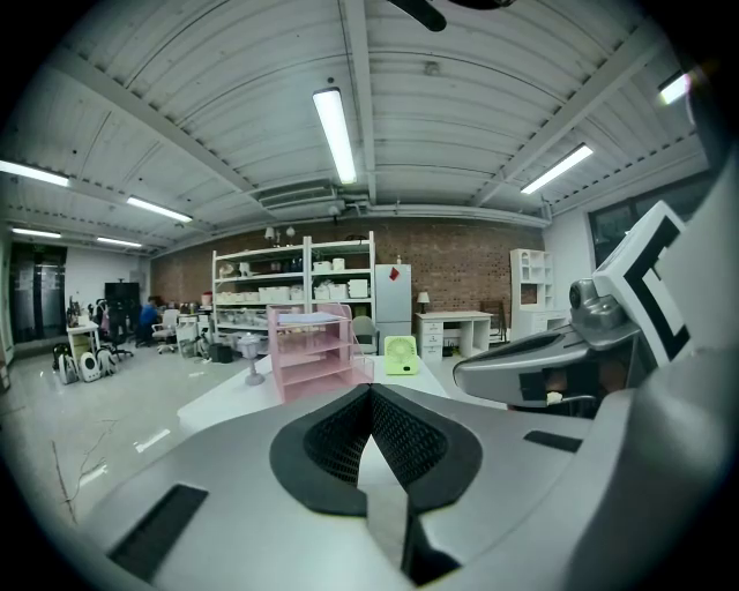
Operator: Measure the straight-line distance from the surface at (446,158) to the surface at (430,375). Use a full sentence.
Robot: distance from the surface at (446,158) to the surface at (430,375) is roughly 2.63 metres
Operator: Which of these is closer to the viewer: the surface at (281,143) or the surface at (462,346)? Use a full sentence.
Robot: Of the surface at (281,143) and the surface at (462,346), the one in front from the camera's view is the surface at (281,143).
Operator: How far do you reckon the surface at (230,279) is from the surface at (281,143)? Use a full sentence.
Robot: The distance of the surface at (230,279) from the surface at (281,143) is about 2.29 metres.
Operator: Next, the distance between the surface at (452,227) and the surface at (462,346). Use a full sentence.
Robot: The real-world distance between the surface at (452,227) and the surface at (462,346) is approximately 2.15 metres.
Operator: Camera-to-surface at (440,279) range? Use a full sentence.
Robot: The surface at (440,279) sits 2.99 metres from the camera.
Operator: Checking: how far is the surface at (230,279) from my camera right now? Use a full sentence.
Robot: The z-distance from the camera to the surface at (230,279) is 2.58 metres.
